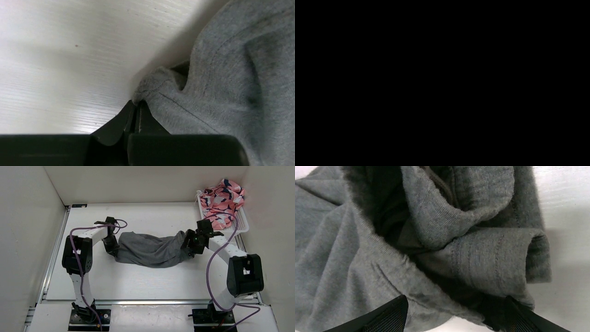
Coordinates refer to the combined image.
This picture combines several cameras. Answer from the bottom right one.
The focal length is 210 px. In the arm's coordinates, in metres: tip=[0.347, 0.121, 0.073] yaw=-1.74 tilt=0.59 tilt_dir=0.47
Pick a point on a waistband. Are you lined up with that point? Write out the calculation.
Waistband: at (496, 259)
Spot straight below the gripper: (463, 291)
Error right in the picture ≈ 0.027 m
Error up in the picture ≈ 0.033 m
Picture right, in the arm's axes = (cos(yaw), sin(yaw)) = (cos(-1.74), sin(-1.74)) = (-0.168, -0.986)
Picture up, in the arm's axes = (-sin(yaw), cos(yaw)) = (0.986, -0.168)
Move = error right × picture right + error up × picture up = 0.027 × (-0.168, -0.986) + 0.033 × (0.986, -0.168) = (0.028, -0.032) m
New position = tip + move = (0.347, 0.121) + (0.028, -0.032) = (0.375, 0.089) m
Distance to move = √(0.028² + (-0.032)²) = 0.043 m
Lined up (within 0.02 m)? 0.043 ≥ 0.02, so no
